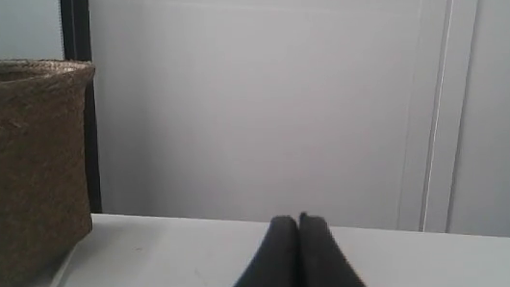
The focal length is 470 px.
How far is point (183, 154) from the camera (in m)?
1.224
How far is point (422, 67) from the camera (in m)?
1.112
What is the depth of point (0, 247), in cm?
52.1
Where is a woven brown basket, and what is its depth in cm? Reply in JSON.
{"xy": [38, 212], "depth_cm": 55.6}
